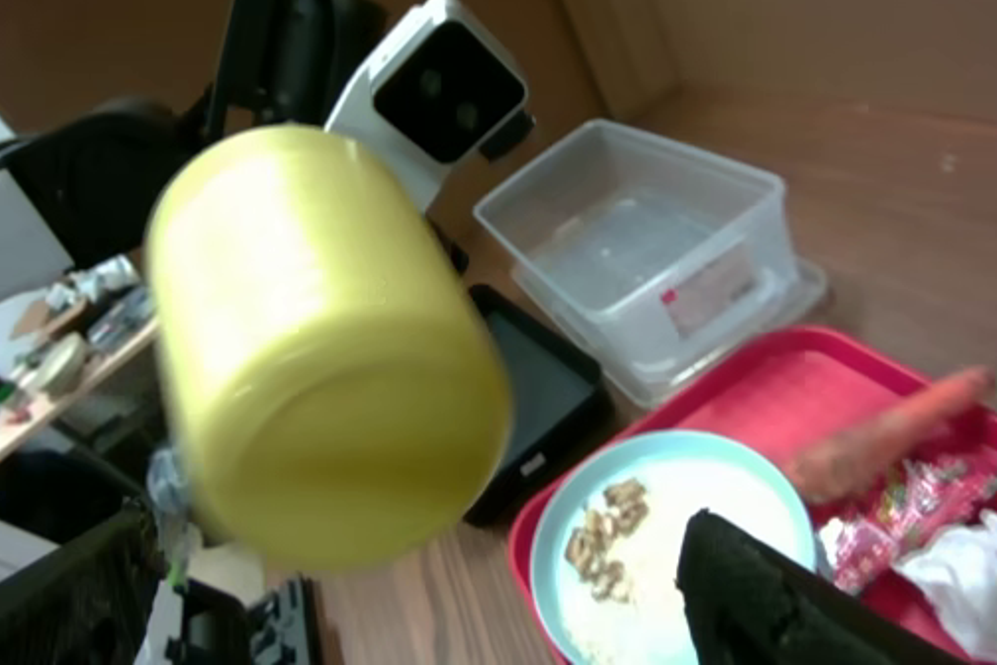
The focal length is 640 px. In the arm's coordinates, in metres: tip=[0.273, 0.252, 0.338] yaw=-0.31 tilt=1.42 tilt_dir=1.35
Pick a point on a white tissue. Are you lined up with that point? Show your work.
White tissue: at (976, 563)
Where the gripper would land if it went straight down: below the picture
Offset right in the picture: about 0.126 m
Offset up in the picture: about 0.123 m
Picture right, in the arm's axes = (cos(yaw), sin(yaw)) = (cos(-0.31), sin(-0.31)) = (0.952, -0.305)
Picture up, in the arm's axes = (-sin(yaw), cos(yaw)) = (0.305, 0.952)
Move = offset right * picture right + offset up * picture up = 0.126 * (0.952, -0.305) + 0.123 * (0.305, 0.952) = (0.157, 0.079) m
Target = tip + move = (0.273, 0.252) + (0.157, 0.079) = (0.430, 0.331) m
Length of the move = sqrt(0.157^2 + 0.079^2) = 0.176 m
Lined up (within 0.02 m)? 0.176 >= 0.02, so no
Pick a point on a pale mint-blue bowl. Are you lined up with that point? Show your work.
Pale mint-blue bowl: at (659, 446)
Where the gripper would land if it went straight down: below the picture
Offset right in the picture: about 0.008 m
Offset up in the picture: about 0.283 m
Picture right, in the arm's axes = (cos(yaw), sin(yaw)) = (cos(-0.31), sin(-0.31)) = (0.952, -0.305)
Picture up, in the arm's axes = (-sin(yaw), cos(yaw)) = (0.305, 0.952)
Move = offset right * picture right + offset up * picture up = 0.008 * (0.952, -0.305) + 0.283 * (0.305, 0.952) = (0.094, 0.267) m
Target = tip + move = (0.273, 0.252) + (0.094, 0.267) = (0.367, 0.519) m
Length of the move = sqrt(0.094^2 + 0.267^2) = 0.283 m
Lined up (within 0.02 m)? 0.283 >= 0.02, so no
